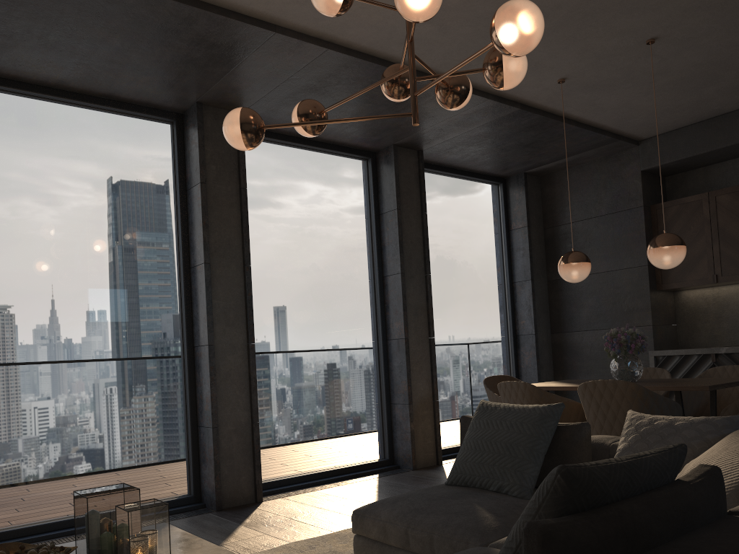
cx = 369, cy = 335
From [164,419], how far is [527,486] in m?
2.90

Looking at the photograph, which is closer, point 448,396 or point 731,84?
point 731,84

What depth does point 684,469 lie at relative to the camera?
233 cm

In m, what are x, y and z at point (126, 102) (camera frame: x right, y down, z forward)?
(-1.78, -1.70, 4.66)

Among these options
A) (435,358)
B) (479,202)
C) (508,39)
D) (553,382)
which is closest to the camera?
(508,39)

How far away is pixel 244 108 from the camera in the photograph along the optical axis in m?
2.85

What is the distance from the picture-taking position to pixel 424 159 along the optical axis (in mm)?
6400

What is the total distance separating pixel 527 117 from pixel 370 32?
6.48 feet

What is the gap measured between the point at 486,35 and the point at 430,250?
2659mm

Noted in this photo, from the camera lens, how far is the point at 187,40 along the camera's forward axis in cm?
383

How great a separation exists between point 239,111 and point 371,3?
734mm

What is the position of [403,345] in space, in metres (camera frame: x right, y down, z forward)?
(0.31, 0.10, 5.84)

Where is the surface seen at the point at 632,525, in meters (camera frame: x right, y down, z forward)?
(0.56, 0.41, 1.36)

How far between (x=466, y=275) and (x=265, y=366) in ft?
8.61

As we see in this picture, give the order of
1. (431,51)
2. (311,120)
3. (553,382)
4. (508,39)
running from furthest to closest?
1. (553,382)
2. (431,51)
3. (311,120)
4. (508,39)

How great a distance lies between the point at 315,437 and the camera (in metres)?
5.51

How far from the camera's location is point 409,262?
5965mm

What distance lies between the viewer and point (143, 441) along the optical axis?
460 cm

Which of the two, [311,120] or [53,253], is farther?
[53,253]

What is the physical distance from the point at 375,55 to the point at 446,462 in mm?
3652

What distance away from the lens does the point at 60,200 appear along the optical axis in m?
4.36

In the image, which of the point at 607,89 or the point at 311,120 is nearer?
the point at 311,120

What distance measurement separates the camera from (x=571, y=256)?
184 inches
